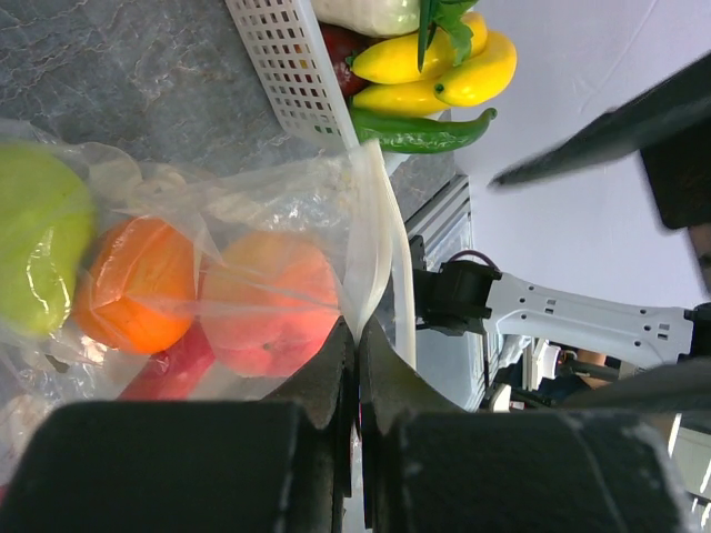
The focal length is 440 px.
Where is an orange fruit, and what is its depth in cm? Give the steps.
Position in the image: (137, 289)
Edges: (114, 348), (172, 227)
Apparent span = √((172 − 114)² + (348 − 227)²) = 134 px
Actual span ≈ 6.6 cm
Depth = focal length × actual span / apparent span = 440 × 6.6 / 134 = 21.7 cm
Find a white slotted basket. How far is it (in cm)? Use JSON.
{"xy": [280, 32], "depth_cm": 29.8}
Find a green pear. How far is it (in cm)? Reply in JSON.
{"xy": [48, 211], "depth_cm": 20.1}
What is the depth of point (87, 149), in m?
0.27
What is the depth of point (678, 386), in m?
0.15
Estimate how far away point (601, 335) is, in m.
0.43
